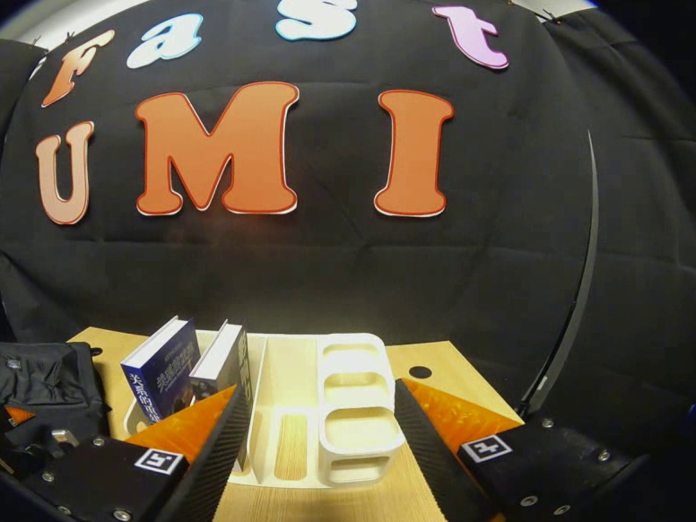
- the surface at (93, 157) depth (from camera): 17.1 in.
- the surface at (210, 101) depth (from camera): 17.9 in.
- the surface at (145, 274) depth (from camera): 22.2 in.
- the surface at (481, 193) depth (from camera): 23.8 in.
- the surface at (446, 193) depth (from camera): 23.3 in.
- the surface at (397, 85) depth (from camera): 19.6 in.
